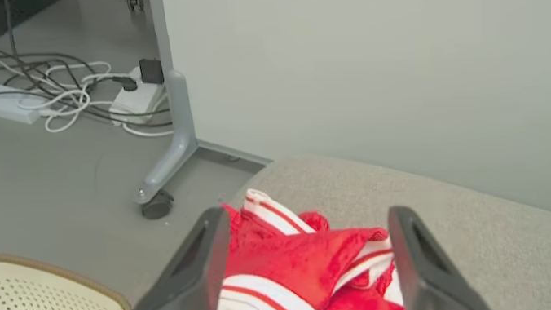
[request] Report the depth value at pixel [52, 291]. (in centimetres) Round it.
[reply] About 44 centimetres
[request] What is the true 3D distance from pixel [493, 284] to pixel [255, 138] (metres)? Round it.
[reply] About 0.53 metres
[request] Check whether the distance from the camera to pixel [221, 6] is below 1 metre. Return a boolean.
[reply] True
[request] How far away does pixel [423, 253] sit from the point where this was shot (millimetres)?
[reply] About 82 millimetres
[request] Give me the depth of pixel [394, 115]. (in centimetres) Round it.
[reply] About 64 centimetres
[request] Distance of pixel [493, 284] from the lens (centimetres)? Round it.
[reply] About 33 centimetres
